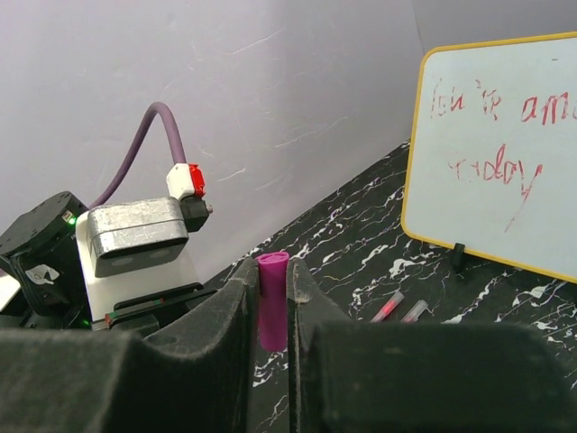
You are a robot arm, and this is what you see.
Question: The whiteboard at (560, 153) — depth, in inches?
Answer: 17.6 in

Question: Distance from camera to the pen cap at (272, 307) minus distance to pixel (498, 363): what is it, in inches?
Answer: 4.5 in

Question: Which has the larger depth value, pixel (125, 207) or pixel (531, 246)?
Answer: pixel (531, 246)

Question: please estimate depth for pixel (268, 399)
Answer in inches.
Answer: 21.1 in

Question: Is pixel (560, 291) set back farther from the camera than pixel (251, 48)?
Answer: no

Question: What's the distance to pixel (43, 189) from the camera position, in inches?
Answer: 24.6 in

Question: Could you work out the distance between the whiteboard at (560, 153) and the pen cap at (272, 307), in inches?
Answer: 17.8 in

